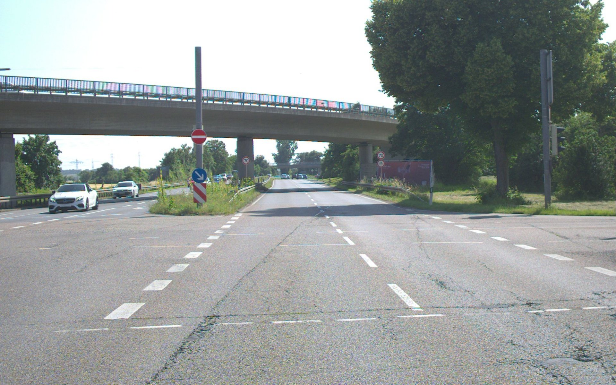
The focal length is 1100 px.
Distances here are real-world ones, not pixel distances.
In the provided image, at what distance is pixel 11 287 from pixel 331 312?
511 cm

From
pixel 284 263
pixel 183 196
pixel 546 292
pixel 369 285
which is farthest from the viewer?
pixel 183 196

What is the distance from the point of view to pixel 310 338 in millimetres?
10297

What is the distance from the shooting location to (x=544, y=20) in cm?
4997

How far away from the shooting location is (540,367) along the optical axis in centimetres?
878

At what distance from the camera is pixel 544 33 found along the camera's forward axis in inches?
1961

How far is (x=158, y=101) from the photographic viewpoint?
251ft

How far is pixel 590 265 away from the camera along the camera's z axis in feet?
59.9

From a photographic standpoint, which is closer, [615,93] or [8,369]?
[8,369]

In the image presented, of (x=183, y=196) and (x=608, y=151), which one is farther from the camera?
(x=608, y=151)

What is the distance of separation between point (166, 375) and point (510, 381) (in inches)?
102

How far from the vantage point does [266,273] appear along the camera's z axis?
17.1m

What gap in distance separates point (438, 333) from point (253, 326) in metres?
1.87

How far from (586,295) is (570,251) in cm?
800

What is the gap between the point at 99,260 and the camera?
65.2ft

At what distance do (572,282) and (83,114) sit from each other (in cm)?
6316

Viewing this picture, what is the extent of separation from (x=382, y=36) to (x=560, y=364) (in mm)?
45175

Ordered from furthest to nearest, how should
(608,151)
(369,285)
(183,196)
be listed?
(608,151)
(183,196)
(369,285)

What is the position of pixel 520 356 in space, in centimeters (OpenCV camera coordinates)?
(180, 140, 924)

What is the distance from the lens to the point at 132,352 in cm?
948

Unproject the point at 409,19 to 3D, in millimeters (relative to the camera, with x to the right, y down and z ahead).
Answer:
(4877, -7915, 51745)

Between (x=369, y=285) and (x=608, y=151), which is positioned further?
(x=608, y=151)

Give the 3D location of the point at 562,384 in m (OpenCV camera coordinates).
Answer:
(1.91, 1.45, 8.17)
